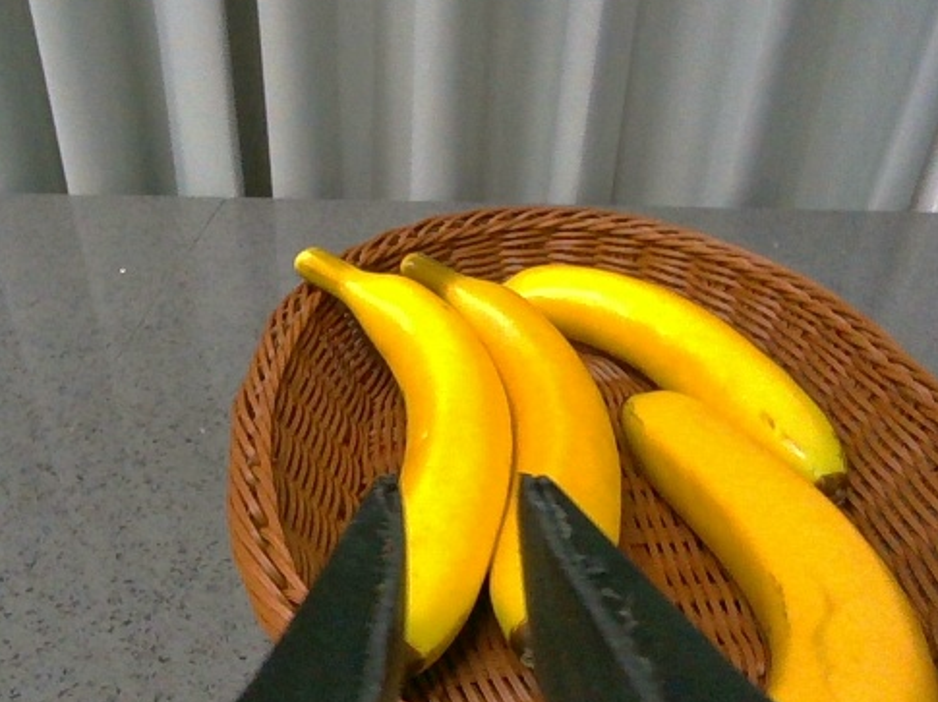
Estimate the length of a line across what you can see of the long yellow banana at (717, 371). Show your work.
Physical size ≈ 16.3 cm
Opposite edges: (541, 265), (840, 445)
Size in the image = sqrt((840 - 541)^2 + (445 - 265)^2) = 349 px
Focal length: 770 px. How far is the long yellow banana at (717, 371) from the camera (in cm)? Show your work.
Distance = focal length * physical size / size in the image = 770 * 16.3 / 349 = 36.0 cm
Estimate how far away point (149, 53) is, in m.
0.629
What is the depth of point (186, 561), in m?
0.295
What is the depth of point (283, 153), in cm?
62.6
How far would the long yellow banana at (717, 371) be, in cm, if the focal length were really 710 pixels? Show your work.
Distance = focal length * physical size / size in the image = 710 * 16.3 / 349 = 33.2 cm
